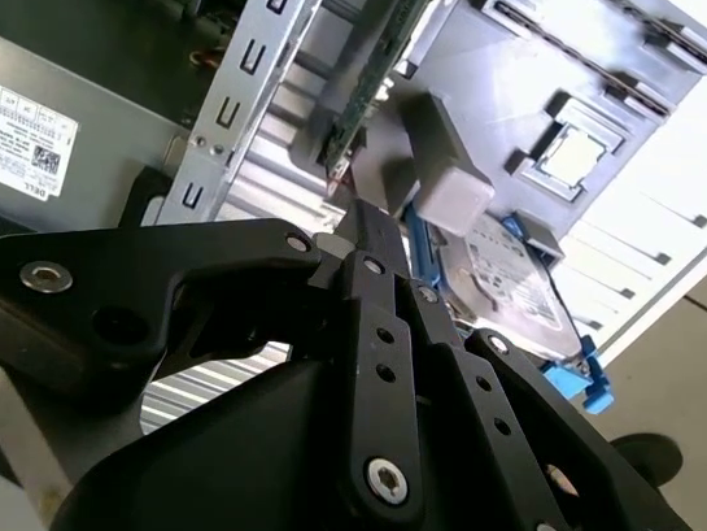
Operator: camera distance: the surface at (361, 427) less than the surface at (520, 278)?
A) Yes
B) No
Robot: A
Operator: Work out whether the ram near (382, 81) or the surface at (130, 444) is the more distant one.
A) the surface at (130, 444)
B) the ram near (382, 81)
Robot: B
Operator: Can you tell me whether the surface at (614, 138) or the surface at (433, 256) is closer to the camera?
A) the surface at (614, 138)
B) the surface at (433, 256)
Robot: B
Operator: how far apart the ram near (382, 81) and the surface at (433, 256)
A) 5.6 cm
B) 1.8 cm
C) 9.9 cm
D) 3.2 cm
Robot: C
Operator: how much behind the surface at (400, 413) is the surface at (470, 277)
A) 42.4 cm
B) 21.4 cm
Robot: B
Operator: Not the pixel distance, the real one: how far is the surface at (361, 427) from the surface at (400, 413)? Measure in cm.
Robot: 0.9 cm
Operator: Checking: how far is the surface at (520, 278) from the surface at (614, 138)?
A) 36.9 cm
B) 12.2 cm
C) 21.2 cm
Robot: B
Operator: How far apart, point to point, are the surface at (130, 444) and the surface at (470, 277)?
A) 24.7 cm
B) 13.1 cm
C) 46.3 cm
D) 86.8 cm
Robot: A
